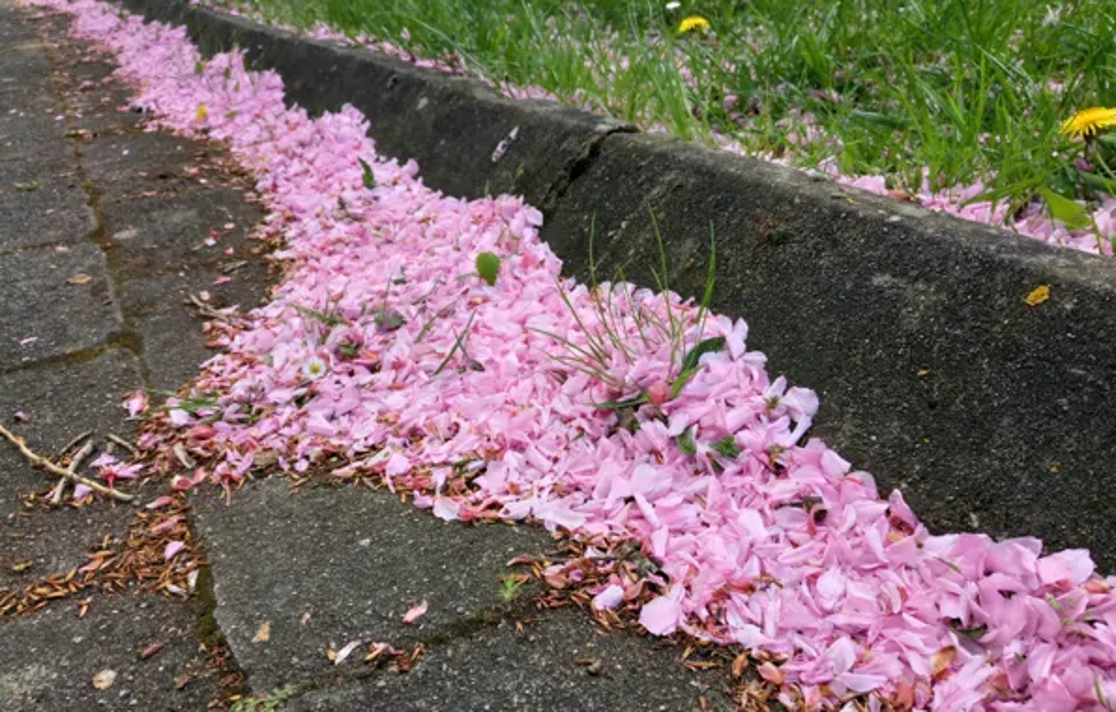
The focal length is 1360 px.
Would the clump of grass at column 637, row 330 make it through a 7 inches-wide passage? True or false?
Answer:
true
Give me the range from the camera to the clump of grass at column 637, row 330. Tell me briefly.
Answer:
Around 36.0 inches.
